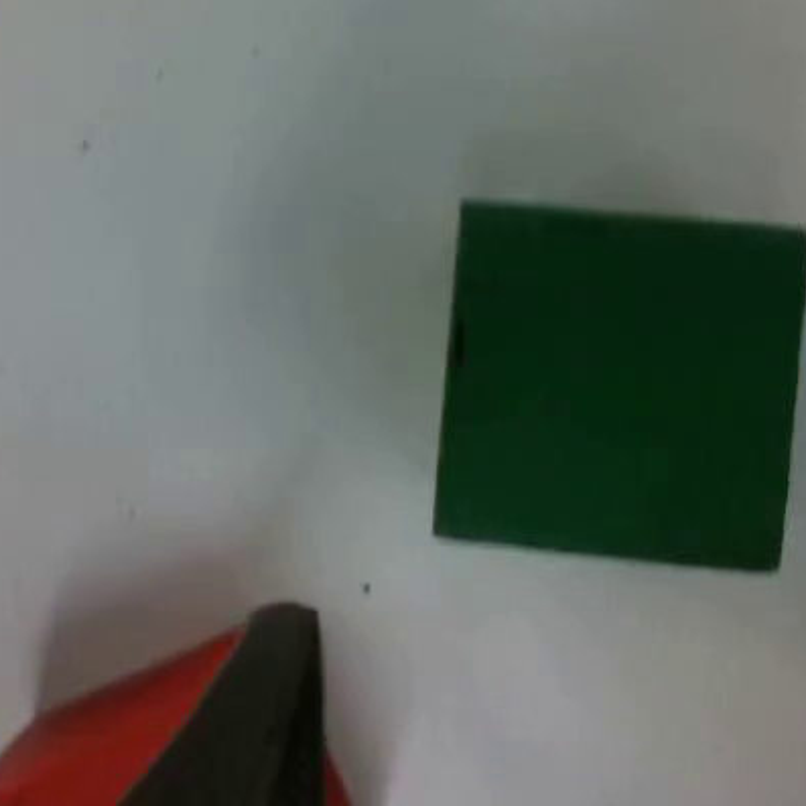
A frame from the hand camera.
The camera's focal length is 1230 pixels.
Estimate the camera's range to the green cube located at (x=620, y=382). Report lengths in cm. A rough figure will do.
18
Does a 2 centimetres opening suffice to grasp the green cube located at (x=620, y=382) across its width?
no
